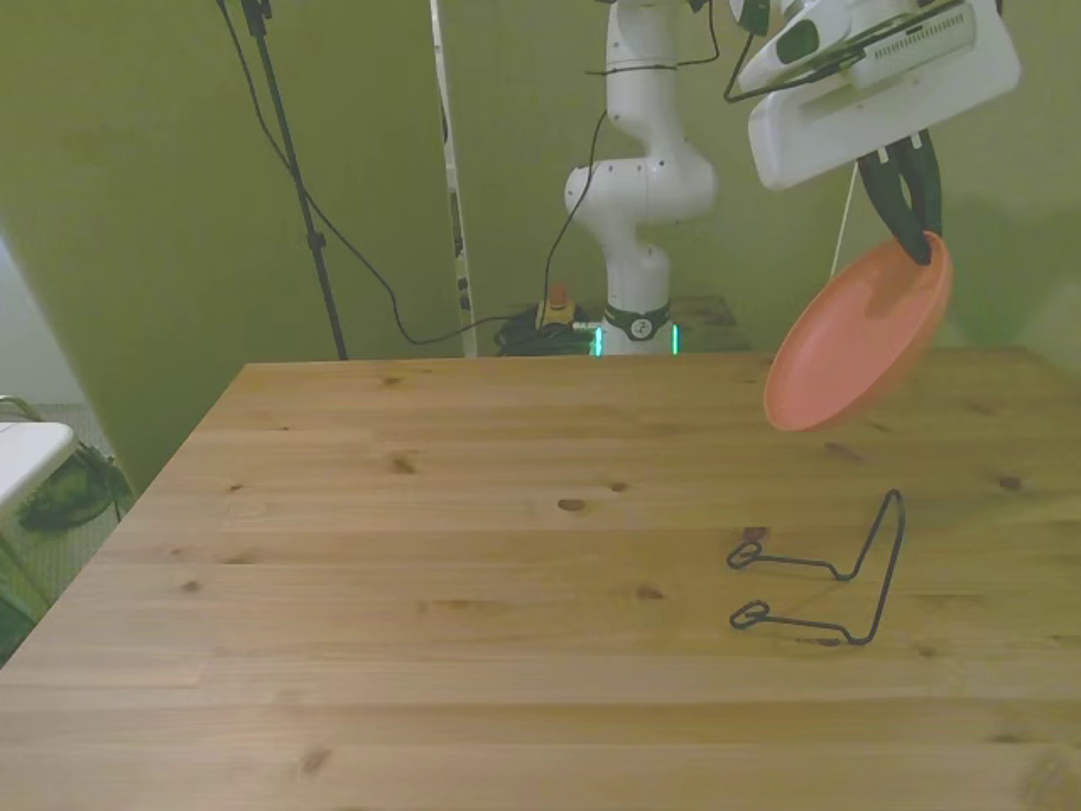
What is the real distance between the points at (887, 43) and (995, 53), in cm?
8.8
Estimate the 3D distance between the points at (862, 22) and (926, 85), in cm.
7.4
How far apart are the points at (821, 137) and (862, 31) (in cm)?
7.2
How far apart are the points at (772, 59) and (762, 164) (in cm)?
7.2
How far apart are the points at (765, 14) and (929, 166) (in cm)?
18.8
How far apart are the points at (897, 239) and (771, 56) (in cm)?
18.0
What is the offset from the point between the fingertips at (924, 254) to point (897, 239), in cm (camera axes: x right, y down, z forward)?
-2.0, -1.3, 0.4
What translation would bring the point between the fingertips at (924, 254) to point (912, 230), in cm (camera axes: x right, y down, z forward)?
-1.7, -1.5, -1.4
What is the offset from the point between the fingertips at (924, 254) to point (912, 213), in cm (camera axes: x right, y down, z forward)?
-1.9, -2.8, -1.6
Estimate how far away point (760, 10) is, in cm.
54.8
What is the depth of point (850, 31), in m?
0.46
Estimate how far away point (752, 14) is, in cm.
55.7
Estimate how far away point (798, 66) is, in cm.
47.9
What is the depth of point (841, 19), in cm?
46.2
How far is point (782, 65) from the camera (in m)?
0.47
